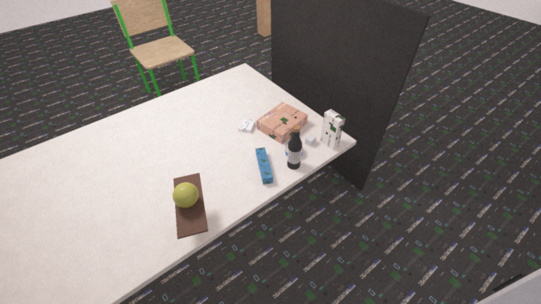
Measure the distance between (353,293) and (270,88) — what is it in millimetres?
1241

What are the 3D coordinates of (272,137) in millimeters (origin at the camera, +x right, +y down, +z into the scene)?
(11, -71, 1385)

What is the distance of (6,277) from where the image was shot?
94.6 centimetres

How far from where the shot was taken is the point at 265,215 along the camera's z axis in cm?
180.3

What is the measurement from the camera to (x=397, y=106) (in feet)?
8.402

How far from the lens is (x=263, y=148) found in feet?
4.224

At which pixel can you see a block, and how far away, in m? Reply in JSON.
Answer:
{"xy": [310, 140], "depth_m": 1.327}

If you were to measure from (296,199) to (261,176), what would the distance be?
0.733 metres

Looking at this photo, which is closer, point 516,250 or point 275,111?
point 275,111

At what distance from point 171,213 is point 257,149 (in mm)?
457

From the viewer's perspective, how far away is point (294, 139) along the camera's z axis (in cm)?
113.3

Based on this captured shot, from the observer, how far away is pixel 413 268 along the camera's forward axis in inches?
61.43

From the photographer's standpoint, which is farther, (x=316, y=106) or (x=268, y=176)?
(x=316, y=106)

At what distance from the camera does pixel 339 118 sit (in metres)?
1.215

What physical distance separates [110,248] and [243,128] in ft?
2.499

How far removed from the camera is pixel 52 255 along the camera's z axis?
99.6cm

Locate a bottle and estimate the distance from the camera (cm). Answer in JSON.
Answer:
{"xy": [294, 149], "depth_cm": 115.4}

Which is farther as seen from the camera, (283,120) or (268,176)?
(283,120)

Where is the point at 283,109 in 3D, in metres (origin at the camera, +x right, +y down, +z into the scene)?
(0.068, -0.222, 1.451)

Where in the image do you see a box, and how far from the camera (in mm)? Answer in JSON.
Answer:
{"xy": [264, 166], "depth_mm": 1215}
